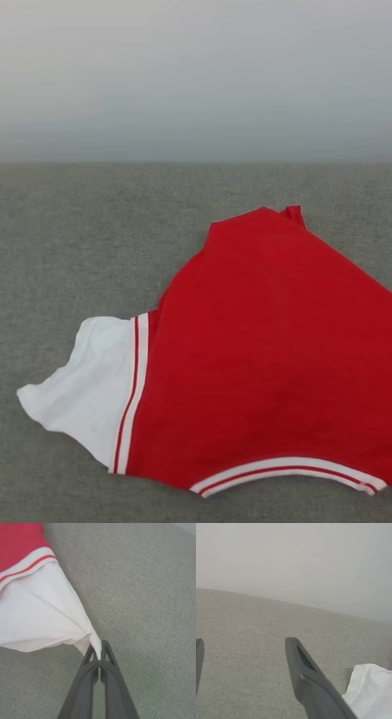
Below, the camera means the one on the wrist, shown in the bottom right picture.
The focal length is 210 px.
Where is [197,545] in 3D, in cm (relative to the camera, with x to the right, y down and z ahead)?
(-27.6, -22.0, 54.2)

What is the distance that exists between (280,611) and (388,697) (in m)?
0.231

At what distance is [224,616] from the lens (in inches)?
14.93

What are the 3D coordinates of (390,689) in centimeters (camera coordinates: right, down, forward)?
(12.7, 9.3, 31.2)

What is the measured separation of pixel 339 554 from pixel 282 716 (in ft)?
1.589

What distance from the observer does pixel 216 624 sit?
354 mm

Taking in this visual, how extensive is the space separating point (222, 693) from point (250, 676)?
44 mm

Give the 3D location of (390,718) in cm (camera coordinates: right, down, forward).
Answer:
(11.4, 11.8, 27.8)

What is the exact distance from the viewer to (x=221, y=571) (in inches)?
23.32

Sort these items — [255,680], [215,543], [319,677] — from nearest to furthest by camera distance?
[319,677]
[255,680]
[215,543]

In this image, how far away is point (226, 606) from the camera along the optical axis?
1.352 feet

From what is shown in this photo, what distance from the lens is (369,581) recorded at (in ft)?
2.168

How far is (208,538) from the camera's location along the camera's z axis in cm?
53.4

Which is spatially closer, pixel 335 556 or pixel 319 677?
pixel 319 677

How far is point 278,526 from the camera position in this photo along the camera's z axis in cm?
53.8

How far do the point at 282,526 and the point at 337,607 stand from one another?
12.11 inches

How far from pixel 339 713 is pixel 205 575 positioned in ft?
2.055

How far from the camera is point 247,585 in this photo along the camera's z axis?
62.6 centimetres

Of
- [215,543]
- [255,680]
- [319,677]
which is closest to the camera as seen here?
[319,677]

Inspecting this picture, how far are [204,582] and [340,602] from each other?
0.442m

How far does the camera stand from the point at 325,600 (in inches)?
26.86

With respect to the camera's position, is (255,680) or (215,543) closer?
(255,680)

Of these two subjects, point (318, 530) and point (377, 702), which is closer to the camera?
point (377, 702)
